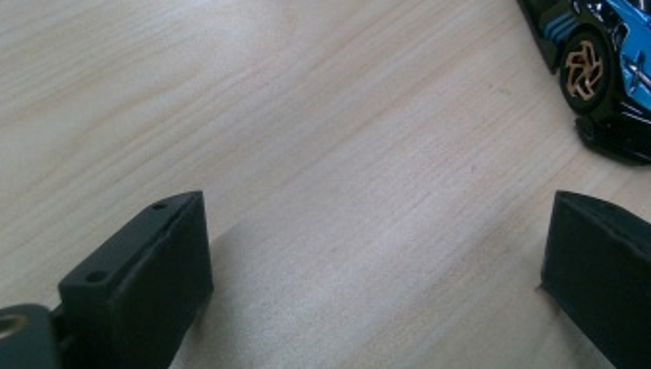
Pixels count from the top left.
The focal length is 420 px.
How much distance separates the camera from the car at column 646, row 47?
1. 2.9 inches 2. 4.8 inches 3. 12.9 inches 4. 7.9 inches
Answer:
2
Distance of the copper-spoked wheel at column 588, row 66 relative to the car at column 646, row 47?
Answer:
0.6 inches
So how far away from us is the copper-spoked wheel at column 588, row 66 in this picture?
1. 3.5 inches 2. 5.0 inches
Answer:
2
